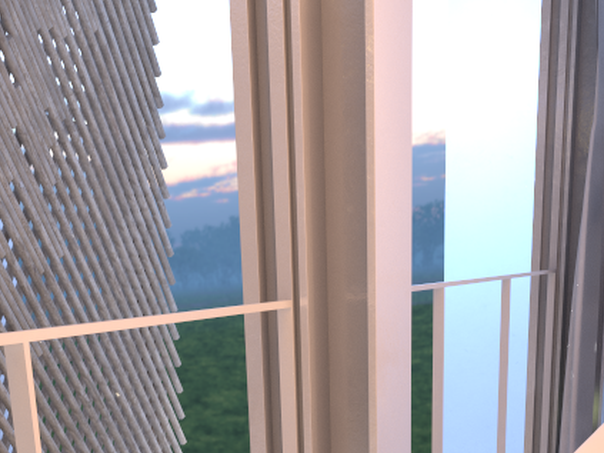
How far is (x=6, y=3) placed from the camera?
421 cm

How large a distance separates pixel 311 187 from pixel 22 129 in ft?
9.50

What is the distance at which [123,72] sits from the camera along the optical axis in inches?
202

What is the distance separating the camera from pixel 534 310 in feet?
10.5

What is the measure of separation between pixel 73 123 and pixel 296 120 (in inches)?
128

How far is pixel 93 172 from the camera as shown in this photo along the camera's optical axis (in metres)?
4.73

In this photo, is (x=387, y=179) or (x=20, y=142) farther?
(x=20, y=142)

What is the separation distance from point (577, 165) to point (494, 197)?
6341mm

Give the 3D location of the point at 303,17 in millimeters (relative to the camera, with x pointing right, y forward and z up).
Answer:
(-3, 1456, 196)

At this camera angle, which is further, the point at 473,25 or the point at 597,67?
the point at 473,25

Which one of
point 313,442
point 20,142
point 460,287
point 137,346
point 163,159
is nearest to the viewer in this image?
point 313,442

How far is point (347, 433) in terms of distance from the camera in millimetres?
1487

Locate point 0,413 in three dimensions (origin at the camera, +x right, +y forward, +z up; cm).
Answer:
(-94, 379, -52)

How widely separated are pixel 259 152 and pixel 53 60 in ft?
10.4

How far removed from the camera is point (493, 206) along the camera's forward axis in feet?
31.4

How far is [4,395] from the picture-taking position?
384cm

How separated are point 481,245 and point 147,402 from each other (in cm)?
493

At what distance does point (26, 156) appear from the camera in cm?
437

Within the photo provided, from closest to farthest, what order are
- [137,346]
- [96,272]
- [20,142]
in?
[20,142] < [96,272] < [137,346]

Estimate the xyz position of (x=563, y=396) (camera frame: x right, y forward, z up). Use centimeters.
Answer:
(68, 324, -41)

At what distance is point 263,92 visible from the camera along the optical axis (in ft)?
4.86

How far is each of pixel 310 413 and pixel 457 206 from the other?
8295 mm

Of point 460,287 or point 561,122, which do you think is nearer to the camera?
point 561,122
